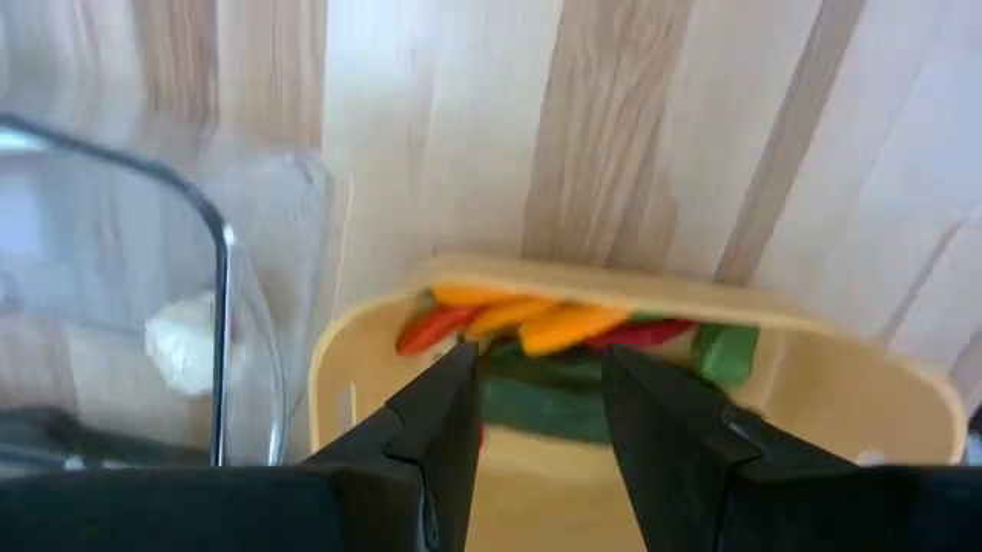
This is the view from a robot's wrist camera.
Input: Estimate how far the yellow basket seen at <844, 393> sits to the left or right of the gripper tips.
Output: 12.4 cm right.
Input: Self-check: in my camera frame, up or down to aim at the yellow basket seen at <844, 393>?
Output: Down.
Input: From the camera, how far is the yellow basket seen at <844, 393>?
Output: 19.0 cm.
